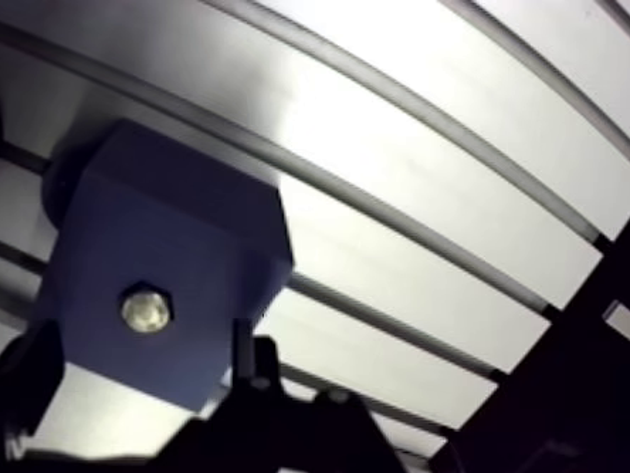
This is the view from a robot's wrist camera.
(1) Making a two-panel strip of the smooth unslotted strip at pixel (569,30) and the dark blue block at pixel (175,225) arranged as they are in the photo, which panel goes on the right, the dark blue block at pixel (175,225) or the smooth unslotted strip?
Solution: The smooth unslotted strip
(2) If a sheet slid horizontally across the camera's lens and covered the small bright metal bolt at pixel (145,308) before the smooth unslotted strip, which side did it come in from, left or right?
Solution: Left
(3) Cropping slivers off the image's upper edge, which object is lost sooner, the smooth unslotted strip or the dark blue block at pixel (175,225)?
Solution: The smooth unslotted strip
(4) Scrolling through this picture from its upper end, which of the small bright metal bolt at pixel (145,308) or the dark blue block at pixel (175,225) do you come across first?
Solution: The dark blue block
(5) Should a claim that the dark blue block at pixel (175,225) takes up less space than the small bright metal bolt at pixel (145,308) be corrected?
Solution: Yes
